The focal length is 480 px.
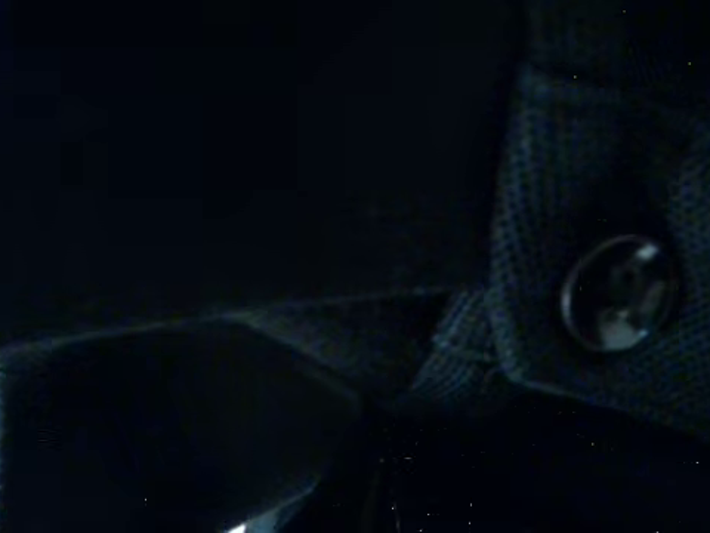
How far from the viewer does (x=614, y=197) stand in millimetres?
73

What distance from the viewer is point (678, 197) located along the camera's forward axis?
0.236 feet

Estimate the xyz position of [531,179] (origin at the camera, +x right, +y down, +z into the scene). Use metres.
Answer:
(0.027, -0.013, 0.073)

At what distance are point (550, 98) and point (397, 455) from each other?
0.195 ft

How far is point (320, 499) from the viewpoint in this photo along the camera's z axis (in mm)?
61

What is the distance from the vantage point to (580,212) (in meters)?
0.074

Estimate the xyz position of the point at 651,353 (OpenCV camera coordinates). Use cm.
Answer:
(5.0, 1.5, 7.8)

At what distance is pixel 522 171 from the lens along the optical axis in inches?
2.86

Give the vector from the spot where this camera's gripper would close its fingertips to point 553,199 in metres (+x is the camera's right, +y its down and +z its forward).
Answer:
(0.025, -0.045, -0.021)

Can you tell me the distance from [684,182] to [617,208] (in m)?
0.011

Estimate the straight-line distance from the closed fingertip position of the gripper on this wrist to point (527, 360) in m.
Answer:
0.033

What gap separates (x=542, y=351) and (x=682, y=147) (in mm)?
39

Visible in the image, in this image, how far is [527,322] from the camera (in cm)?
7.9

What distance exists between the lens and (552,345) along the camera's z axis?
8.0 centimetres

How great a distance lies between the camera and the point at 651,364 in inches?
3.07

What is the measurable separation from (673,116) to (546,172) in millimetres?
21

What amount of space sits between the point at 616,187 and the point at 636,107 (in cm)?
1.2

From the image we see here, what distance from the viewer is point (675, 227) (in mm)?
73

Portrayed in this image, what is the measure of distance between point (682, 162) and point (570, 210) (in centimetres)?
1.8

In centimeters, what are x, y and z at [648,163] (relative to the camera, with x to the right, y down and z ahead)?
(4.6, -1.6, 7.1)
